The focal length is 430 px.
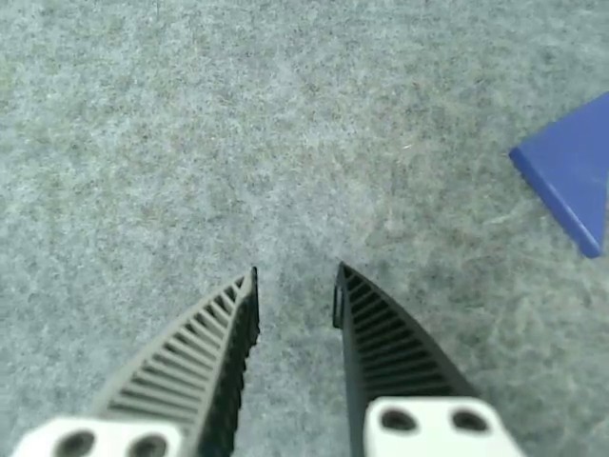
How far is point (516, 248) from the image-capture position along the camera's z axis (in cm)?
15.2

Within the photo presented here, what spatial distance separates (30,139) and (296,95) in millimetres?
107

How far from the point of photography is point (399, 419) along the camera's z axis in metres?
0.07

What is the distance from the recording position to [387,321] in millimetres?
102

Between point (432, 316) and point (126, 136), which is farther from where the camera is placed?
point (126, 136)

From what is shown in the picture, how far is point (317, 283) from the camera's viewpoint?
5.97 inches

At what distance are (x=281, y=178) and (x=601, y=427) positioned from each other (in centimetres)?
13.5

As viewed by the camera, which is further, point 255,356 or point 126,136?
point 126,136

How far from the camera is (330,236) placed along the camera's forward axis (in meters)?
0.16

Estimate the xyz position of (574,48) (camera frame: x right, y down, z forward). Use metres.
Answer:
(0.108, -0.073, 0.172)

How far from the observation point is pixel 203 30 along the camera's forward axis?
0.594 feet

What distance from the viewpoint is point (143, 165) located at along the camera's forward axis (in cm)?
16.6

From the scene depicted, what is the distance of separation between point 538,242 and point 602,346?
0.129 feet

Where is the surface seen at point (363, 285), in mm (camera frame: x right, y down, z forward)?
(16, 15, 116)

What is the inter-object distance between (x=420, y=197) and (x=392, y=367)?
84 mm

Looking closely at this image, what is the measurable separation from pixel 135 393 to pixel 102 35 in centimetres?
15.9

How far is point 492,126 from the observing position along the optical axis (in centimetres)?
16.5

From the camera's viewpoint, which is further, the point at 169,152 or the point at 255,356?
the point at 169,152

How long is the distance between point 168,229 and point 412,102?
4.15 inches

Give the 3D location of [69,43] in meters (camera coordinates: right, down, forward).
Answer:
(-0.099, -0.079, 0.182)

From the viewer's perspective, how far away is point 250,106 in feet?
0.56
